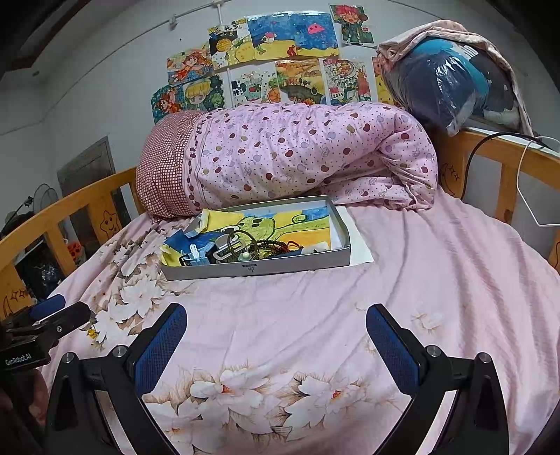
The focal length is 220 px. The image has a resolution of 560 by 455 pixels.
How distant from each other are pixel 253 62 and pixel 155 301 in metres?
1.273

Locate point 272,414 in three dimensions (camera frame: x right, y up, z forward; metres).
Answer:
(-0.004, -0.155, 0.151)

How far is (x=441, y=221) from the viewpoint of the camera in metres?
0.350

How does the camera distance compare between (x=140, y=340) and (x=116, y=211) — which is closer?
(x=140, y=340)

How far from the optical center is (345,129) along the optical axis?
41.9 cm

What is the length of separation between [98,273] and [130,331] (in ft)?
0.852

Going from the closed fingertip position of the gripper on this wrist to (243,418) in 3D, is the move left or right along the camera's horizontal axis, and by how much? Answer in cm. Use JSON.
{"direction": "left", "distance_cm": 3.1}

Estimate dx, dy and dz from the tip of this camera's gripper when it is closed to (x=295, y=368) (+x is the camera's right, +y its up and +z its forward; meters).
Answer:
(0.019, -0.094, 0.068)

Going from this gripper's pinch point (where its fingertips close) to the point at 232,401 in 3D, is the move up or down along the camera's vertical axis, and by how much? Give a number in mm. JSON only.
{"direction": "down", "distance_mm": 118}

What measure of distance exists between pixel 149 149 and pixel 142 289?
1.707ft

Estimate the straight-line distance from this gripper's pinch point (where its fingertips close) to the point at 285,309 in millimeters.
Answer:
156

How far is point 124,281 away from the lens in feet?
1.240

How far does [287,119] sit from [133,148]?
4.035ft

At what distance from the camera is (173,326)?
0.297 feet

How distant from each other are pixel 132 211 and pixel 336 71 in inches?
67.43

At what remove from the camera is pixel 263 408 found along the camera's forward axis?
0.517 ft

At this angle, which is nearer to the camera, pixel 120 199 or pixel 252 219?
pixel 252 219

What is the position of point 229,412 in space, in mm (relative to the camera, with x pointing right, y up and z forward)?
(-45, -160, 155)

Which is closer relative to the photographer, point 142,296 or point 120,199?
point 142,296

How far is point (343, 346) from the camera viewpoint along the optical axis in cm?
20.9

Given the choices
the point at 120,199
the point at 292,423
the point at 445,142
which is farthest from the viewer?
the point at 120,199

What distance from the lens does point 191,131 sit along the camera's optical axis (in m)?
0.579

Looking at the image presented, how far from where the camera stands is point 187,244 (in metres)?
0.471

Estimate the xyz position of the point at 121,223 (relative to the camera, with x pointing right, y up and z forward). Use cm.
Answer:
(-55.9, 7.6, 63.2)

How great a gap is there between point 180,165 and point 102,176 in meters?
1.310

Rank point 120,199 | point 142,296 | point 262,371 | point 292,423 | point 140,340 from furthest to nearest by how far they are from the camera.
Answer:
point 120,199 → point 142,296 → point 262,371 → point 292,423 → point 140,340

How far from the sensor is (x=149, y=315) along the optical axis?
0.290 metres
